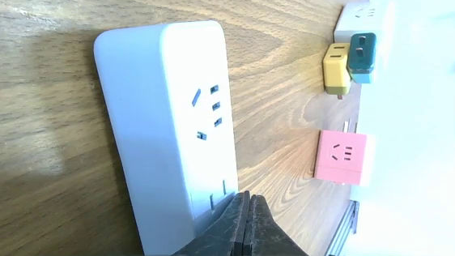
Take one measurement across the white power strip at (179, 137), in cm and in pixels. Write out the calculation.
True size ≈ 4.4 cm
Edges: (116, 145), (232, 132)
Size in the image = √((232 - 116)² + (145 - 132)²) = 117 px
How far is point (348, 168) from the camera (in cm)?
36.2
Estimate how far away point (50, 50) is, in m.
0.090
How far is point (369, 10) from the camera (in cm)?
37.3
